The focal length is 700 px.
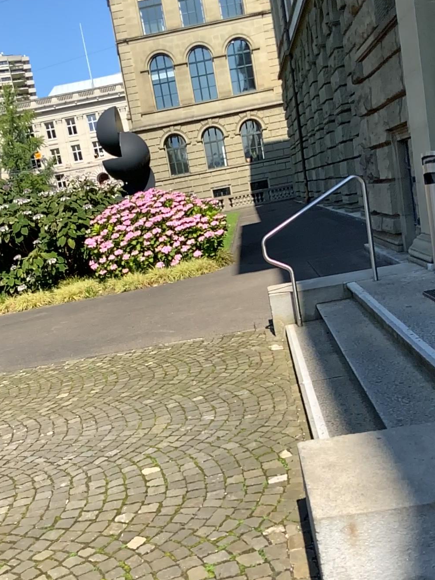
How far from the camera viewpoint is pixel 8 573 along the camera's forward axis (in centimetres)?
294

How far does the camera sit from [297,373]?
4933 mm

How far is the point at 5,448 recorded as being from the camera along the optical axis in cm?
465

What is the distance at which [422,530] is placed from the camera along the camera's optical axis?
2194 mm

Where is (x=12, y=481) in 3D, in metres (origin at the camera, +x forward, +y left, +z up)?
(4.03, 1.21, -1.13)

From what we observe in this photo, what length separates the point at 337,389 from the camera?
14.0ft

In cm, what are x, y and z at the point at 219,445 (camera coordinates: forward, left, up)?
(408, -1, -92)

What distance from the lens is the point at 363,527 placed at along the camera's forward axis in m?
2.20

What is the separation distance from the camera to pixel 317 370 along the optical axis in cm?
482

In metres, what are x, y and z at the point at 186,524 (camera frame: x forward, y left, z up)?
(3.15, 0.14, -1.08)

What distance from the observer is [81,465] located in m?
4.19

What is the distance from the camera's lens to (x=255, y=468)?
3631 mm
